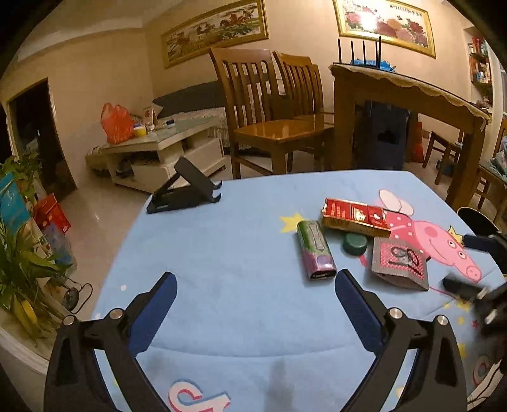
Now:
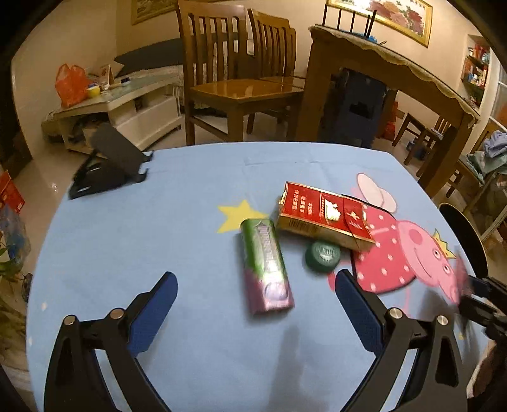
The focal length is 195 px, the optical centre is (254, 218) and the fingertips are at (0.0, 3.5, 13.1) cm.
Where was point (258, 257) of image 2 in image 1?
[310, 241]
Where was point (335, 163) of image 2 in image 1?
[362, 184]
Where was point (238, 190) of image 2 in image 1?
[291, 205]
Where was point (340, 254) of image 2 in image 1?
[366, 241]
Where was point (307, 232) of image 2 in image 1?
[342, 226]
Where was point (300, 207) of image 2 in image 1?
[336, 213]
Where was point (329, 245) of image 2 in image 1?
[358, 235]
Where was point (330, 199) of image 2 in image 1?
[357, 207]
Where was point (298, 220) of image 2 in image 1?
[336, 218]
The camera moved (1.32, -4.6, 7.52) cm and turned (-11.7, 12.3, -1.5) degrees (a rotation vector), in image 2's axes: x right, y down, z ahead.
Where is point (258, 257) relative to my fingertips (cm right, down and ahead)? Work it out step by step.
Match in image 1: (310, 241)
Lens distortion: small
With the camera's turn undone = (310, 241) rotated by (11.7, -12.3, 1.5) degrees = (266, 202)
Shift in y = 202 - 257 = -55 px
Pixels from centre = 202 - 218 = -16 px
Depth = (focal length · move down - pixels from centre · move ahead) / shift = (195 · (-4.6) - (-16) · 7.52) / (-55) = (-897 - (-120.32)) / (-55) = -776.68 / (-55) = 14.1 cm
Right of the camera = (x - centre x) · depth / focal length = (258 - 254) · 14.1 / 195 = 0.3 cm
Down from the camera = (y - centre y) · depth / focal length = (257 - 218) · 14.1 / 195 = 2.8 cm
Offset = (right, down, depth) - fingertips = (0.3, 2.8, 14.1) - (0.0, 3.5, 13.1) = (0.3, -0.7, 1.0) cm
Would the fingertips close on that exact spot? maybe
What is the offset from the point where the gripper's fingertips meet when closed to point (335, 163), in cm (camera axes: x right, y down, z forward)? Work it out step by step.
Match in image 1: (362, 184)
Lens distortion: too large to triangulate
Estimated depth ≈ 26.4 cm
Right of the camera ≈ 11.9 cm
Down from the camera ≈ -8.1 cm
Offset = (right, down, depth) - fingertips = (11.9, -8.1, 26.4) - (0.0, 3.5, 13.1) = (11.9, -11.6, 13.3) cm
Would the fingertips close on that exact spot? no
